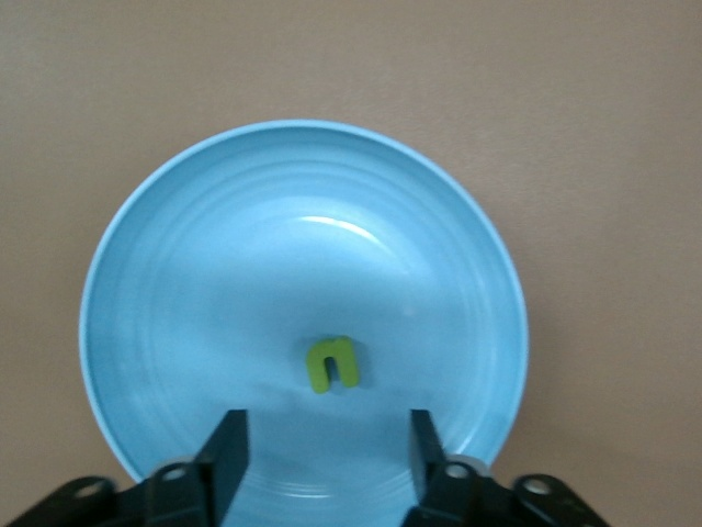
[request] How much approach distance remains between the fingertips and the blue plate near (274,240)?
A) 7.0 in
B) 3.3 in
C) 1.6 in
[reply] C)
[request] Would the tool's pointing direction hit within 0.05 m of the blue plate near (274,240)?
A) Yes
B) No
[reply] B)
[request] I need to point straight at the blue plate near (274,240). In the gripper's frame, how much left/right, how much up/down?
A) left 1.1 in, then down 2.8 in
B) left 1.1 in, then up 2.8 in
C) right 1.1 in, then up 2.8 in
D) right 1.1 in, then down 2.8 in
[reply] B)
